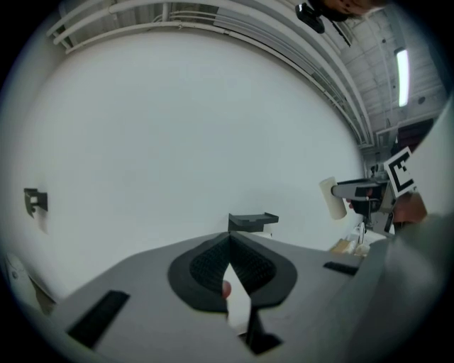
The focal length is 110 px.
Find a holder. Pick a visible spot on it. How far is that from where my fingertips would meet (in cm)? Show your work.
Where the fingertips would meet: pixel (235, 228), depth: about 11.0 cm
Holder: pixel (253, 221), depth: about 32.2 cm
Ahead = object depth - fingertip depth = 32.2 - 11.0 = 21.2 cm
Right of the fingertips: about 7.2 cm
Down from the fingertips: about 8.1 cm
Distance = sqrt(ahead^2 + right^2 + down^2) = sqrt(21.2^2 + 7.2^2 + 8.1^2) = 23.8 cm
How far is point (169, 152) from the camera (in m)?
0.330
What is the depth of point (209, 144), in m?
0.378
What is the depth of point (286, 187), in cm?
48.8
